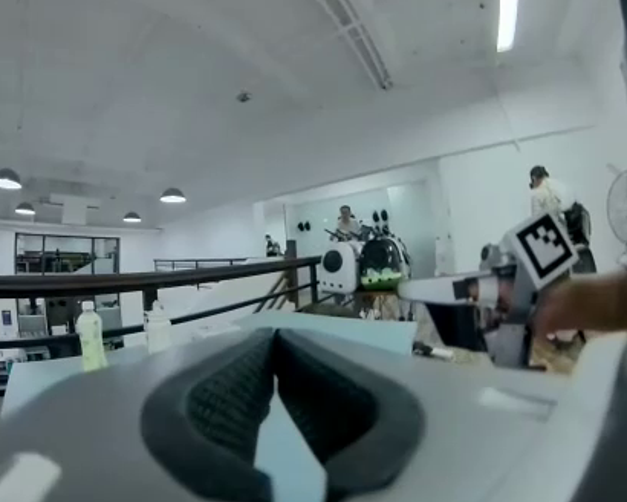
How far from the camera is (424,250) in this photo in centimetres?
491.6

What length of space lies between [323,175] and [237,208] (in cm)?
228.1

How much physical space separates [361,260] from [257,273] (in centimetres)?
87.0

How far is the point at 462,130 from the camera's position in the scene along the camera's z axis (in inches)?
106.43

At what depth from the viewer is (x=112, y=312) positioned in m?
6.288

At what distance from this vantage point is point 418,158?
3054mm

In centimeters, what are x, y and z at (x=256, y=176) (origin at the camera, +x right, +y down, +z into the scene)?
(-115.1, -151.4, 441.6)

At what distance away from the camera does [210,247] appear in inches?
218.49

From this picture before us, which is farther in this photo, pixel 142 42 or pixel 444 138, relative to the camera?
pixel 444 138

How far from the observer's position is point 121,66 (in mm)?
1753

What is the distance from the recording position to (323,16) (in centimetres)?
185.2

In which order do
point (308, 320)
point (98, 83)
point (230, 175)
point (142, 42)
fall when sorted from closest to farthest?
point (308, 320)
point (142, 42)
point (98, 83)
point (230, 175)

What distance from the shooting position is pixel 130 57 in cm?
168.2

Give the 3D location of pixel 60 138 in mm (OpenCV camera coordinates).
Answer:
(-4812, -2018, 2444)

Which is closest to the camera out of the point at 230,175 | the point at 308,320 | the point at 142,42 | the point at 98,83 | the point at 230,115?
the point at 308,320

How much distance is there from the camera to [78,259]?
184.00 inches

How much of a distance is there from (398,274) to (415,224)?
3647 mm

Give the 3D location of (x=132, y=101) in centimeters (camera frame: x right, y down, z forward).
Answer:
(-283.6, -233.6, 245.8)

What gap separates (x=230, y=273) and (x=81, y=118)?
434.3 centimetres

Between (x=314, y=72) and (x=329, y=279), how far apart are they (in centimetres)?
303.4

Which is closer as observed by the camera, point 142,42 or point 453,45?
point 142,42

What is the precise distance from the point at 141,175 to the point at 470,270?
289.74 inches

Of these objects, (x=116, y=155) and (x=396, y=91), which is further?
(x=116, y=155)
